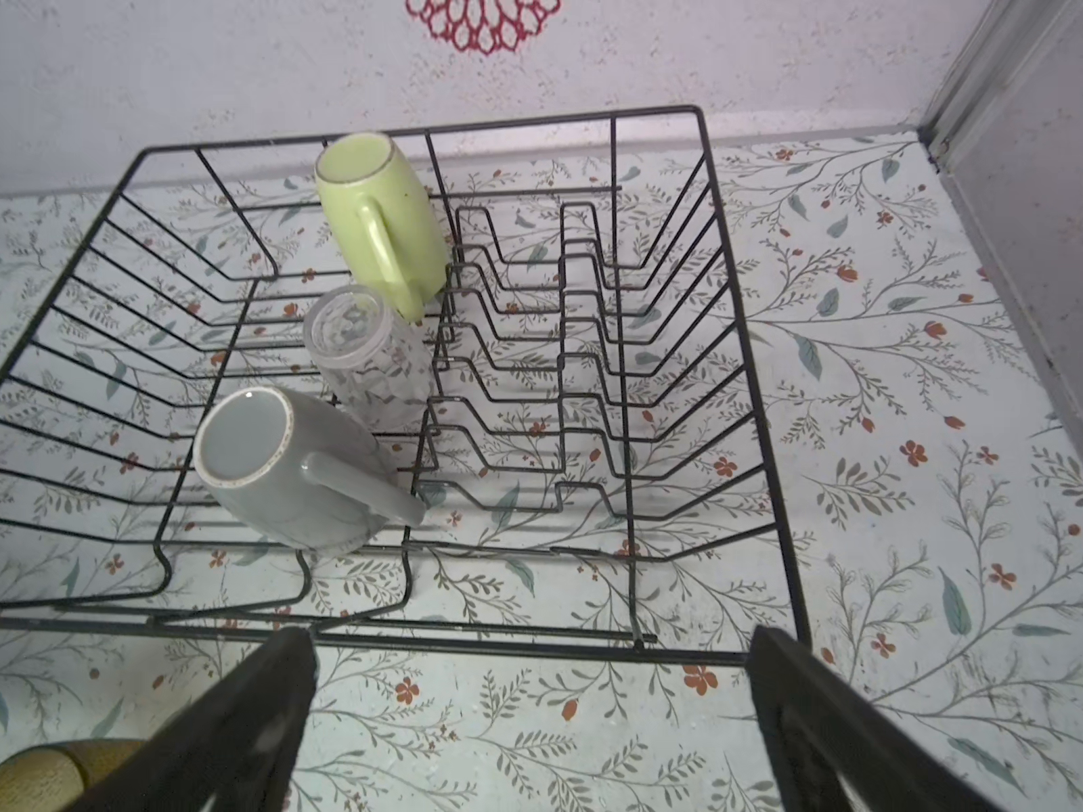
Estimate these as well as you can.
will need to grip the lime-green mug, how wide is it
Report lengths in meters.
Approximately 0.074 m.

How far is the rack @ (x=585, y=461) to the lime-green mug @ (x=373, y=195) in meters?
Approximately 0.230 m.

Estimate the camera's range to the rack. Report lengths in meters.
Approximately 0.341 m.

